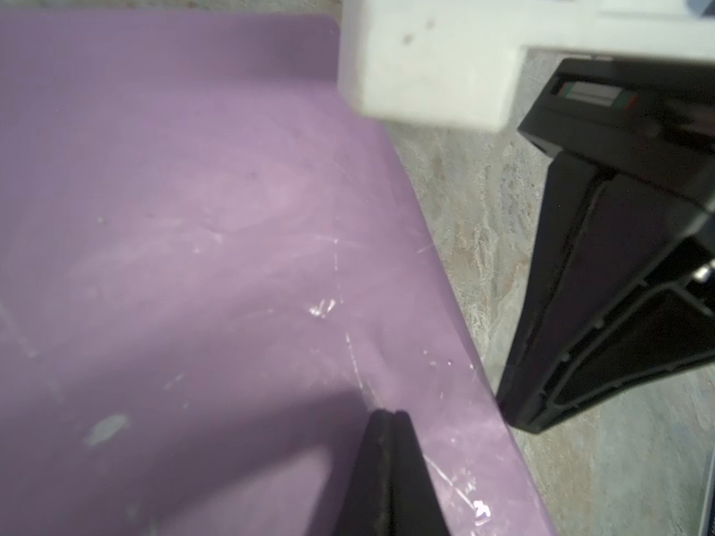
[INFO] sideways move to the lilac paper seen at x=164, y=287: 0.05 meters left.
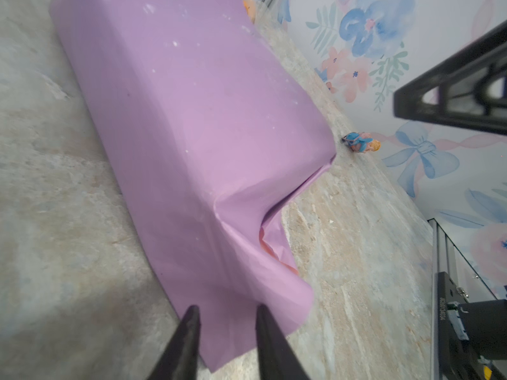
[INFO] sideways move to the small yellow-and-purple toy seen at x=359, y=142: 0.26 meters right.
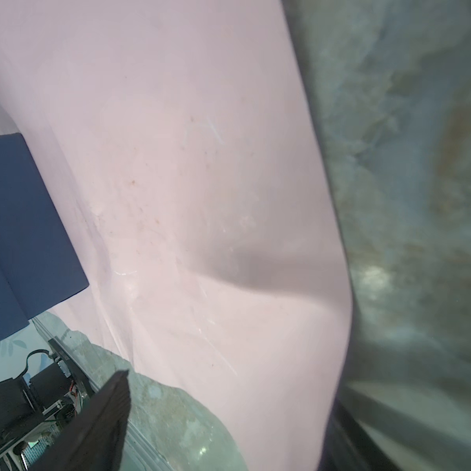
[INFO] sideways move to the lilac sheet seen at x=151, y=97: 0.02 meters left.
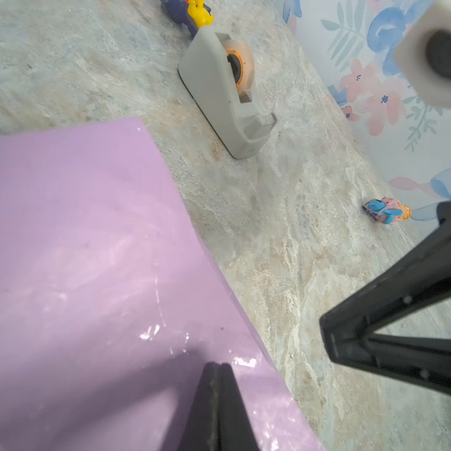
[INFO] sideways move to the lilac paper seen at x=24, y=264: 0.05 meters left.
